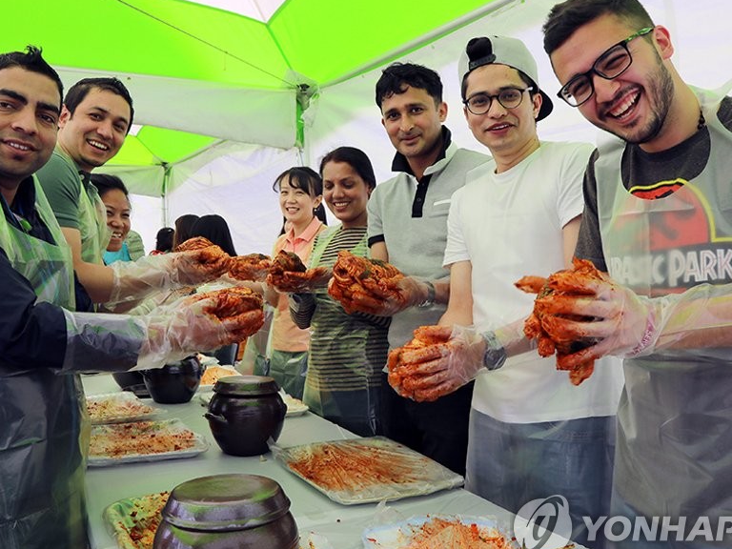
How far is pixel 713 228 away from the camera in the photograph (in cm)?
151

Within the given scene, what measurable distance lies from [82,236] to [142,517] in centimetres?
162

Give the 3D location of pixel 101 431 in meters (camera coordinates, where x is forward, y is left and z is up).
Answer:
(2.70, 1.15, -0.68)

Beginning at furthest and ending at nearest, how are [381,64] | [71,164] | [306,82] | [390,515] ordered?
1. [306,82]
2. [381,64]
3. [71,164]
4. [390,515]

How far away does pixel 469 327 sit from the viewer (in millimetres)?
2111

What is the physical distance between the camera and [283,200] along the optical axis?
4777mm

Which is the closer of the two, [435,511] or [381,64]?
[435,511]

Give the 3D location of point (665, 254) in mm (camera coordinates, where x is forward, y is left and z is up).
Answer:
(1611, -800, 55)

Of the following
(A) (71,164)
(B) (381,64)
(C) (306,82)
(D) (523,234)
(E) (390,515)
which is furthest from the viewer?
(C) (306,82)

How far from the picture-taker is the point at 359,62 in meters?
4.41

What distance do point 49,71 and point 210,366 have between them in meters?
2.72

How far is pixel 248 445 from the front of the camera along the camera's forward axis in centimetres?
226

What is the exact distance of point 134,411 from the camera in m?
3.04

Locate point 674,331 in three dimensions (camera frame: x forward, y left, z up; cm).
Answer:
(140, -71, -13)

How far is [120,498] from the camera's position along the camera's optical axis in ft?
6.43

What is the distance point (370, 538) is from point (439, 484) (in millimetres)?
413

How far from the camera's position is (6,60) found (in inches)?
77.9

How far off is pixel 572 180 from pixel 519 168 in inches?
9.7

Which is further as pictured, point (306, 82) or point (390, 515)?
point (306, 82)

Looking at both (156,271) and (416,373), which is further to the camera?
(156,271)

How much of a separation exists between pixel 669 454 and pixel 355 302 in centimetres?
132

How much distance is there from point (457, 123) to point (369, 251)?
3.45 ft

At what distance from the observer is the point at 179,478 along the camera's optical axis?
82.7 inches
